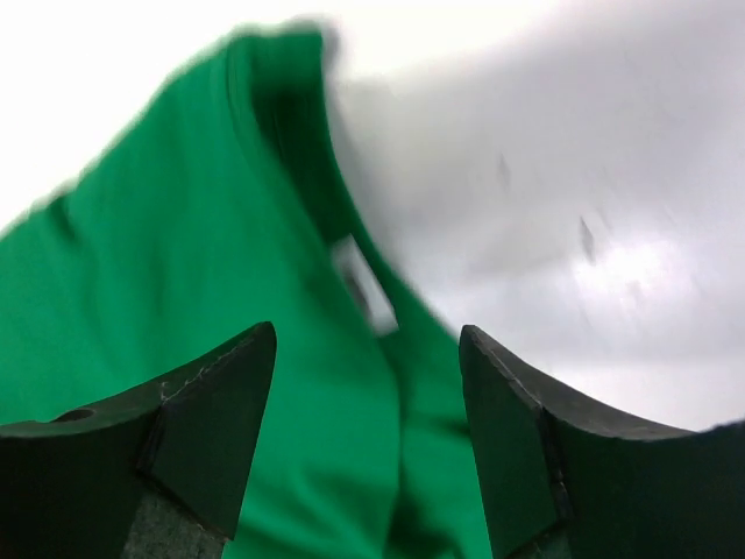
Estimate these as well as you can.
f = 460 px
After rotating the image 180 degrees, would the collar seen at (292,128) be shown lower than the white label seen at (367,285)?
Yes.
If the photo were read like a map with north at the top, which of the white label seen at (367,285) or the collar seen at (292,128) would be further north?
The collar.
